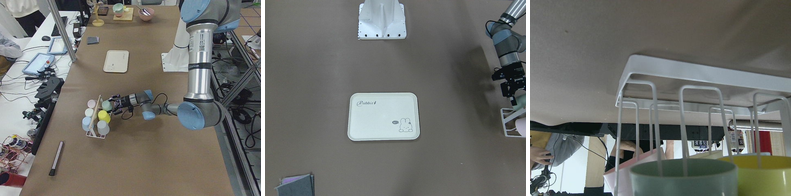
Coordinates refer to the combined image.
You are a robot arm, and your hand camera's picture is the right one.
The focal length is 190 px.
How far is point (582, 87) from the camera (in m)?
0.220
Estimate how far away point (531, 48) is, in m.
0.131
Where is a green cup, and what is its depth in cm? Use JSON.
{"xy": [683, 177], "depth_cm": 10.3}
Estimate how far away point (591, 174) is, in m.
1.072
